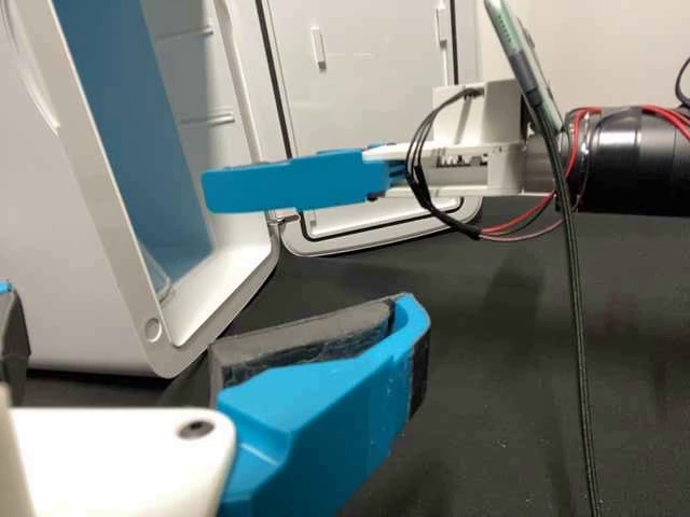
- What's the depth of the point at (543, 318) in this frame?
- 0.418 m
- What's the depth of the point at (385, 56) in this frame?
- 0.535 m
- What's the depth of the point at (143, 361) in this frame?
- 0.380 m
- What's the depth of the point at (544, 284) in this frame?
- 0.467 m
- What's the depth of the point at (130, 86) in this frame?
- 0.486 m
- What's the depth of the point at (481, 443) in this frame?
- 0.308 m
